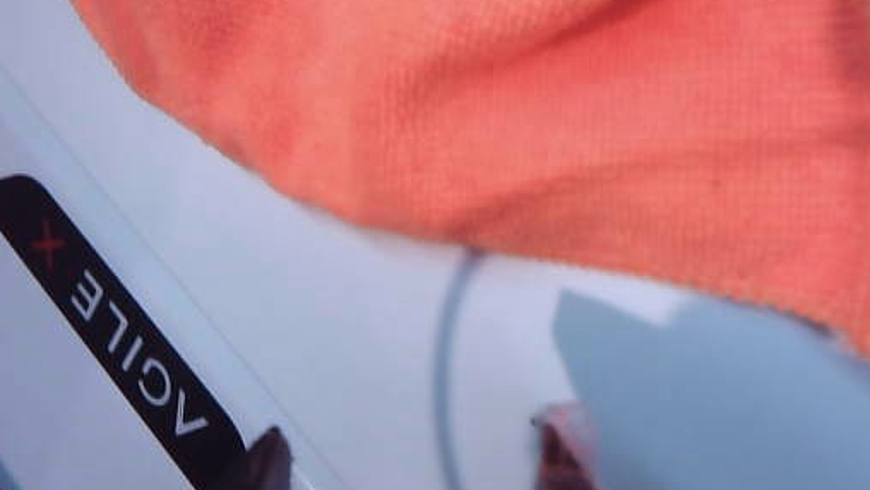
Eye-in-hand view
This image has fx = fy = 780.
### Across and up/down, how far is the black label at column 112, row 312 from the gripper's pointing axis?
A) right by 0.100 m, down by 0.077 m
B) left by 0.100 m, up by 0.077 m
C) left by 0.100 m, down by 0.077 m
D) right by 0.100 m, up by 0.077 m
C) left by 0.100 m, down by 0.077 m

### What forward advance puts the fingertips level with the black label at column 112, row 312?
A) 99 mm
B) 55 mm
A) 99 mm

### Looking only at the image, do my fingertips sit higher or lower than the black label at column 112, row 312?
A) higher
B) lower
B) lower

